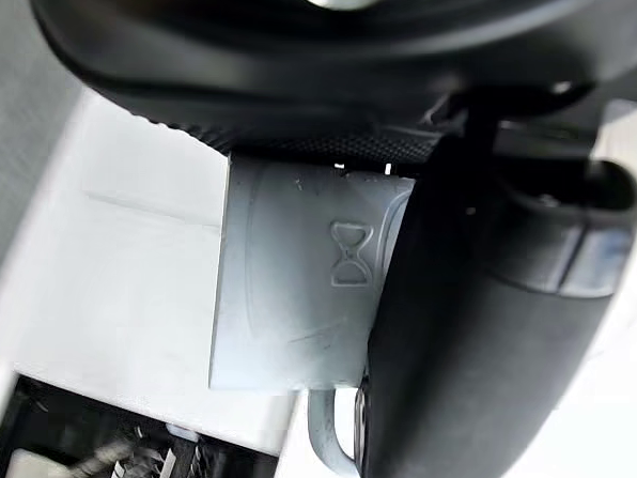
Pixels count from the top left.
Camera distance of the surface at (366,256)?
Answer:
7.6 cm.
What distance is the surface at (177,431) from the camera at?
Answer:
66.1 cm.
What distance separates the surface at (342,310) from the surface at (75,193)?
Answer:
94.6 cm.
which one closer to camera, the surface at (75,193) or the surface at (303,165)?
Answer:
The surface at (303,165).
